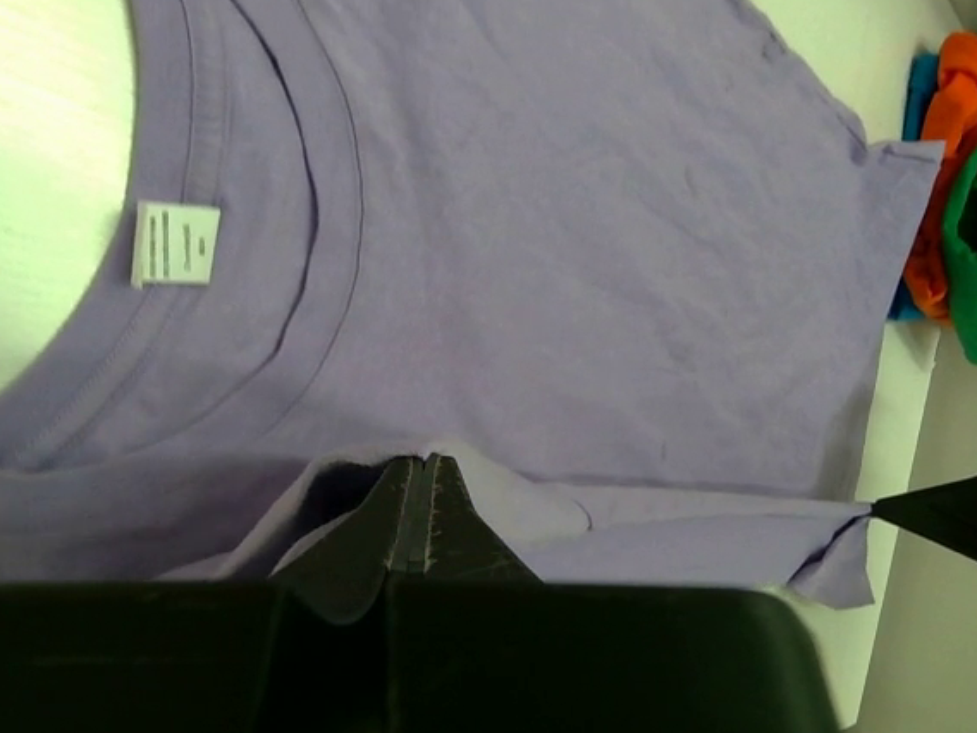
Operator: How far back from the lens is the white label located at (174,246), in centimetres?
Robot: approximately 21.6 cm
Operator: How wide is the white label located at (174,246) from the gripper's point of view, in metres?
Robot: approximately 0.024 m
